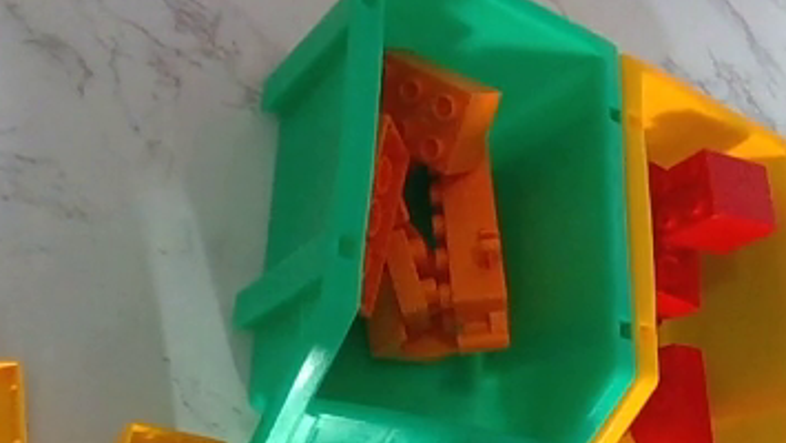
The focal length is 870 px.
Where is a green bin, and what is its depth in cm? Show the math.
Position in the image: (574, 335)
Edge pixels: (273, 188), (624, 233)
Size in the image = √((624 − 273)² + (233 − 188)²) = 354 px
Real size ≈ 13.0 cm
Distance from the camera = focal length × real size / size in the image = 870 × 13.0 / 354 = 31.9 cm
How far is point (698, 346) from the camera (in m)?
0.420
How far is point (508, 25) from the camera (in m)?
0.327
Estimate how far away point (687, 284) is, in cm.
38.1
